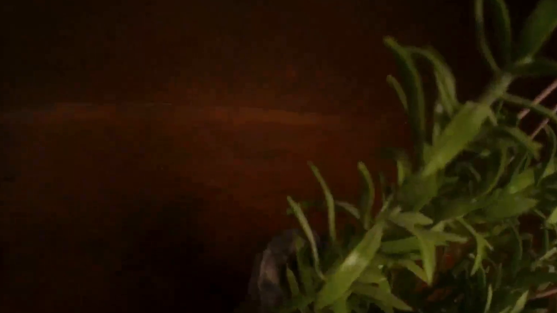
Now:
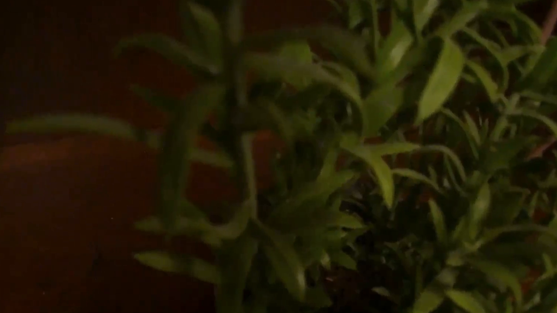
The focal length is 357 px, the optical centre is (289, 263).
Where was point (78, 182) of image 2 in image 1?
[128, 138]
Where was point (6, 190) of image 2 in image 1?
[66, 137]
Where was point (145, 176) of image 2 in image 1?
[182, 140]
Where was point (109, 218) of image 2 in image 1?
[158, 168]
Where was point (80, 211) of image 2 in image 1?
[133, 160]
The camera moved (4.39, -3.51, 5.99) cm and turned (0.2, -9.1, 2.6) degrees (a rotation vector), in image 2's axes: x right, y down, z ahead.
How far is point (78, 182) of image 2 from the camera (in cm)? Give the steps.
In image 1: (128, 138)
Lens distortion: too large to triangulate
Estimated depth ~ 19.3 cm
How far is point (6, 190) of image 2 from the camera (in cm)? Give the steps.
In image 1: (66, 137)
Lens distortion: too large to triangulate
Estimated depth ~ 18.0 cm
